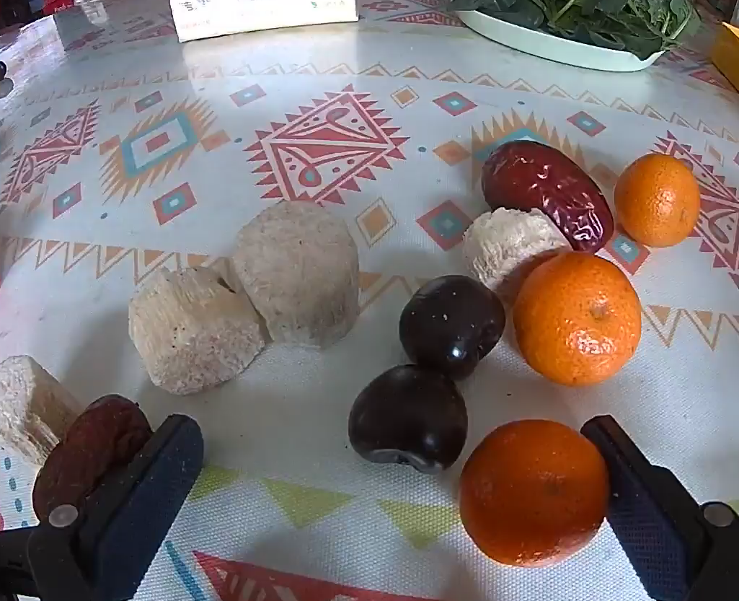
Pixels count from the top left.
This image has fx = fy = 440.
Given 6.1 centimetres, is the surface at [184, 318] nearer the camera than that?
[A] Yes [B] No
[B] No

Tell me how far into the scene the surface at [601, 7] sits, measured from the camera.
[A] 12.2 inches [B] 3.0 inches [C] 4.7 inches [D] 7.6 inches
[D] 7.6 inches

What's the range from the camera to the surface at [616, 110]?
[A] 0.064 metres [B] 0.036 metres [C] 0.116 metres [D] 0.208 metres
[D] 0.208 metres

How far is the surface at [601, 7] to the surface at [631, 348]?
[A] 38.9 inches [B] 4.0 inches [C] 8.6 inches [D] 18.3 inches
[C] 8.6 inches

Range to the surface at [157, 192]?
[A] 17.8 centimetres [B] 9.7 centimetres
[A] 17.8 centimetres

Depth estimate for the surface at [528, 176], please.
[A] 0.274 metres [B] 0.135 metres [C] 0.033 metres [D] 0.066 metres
[B] 0.135 metres

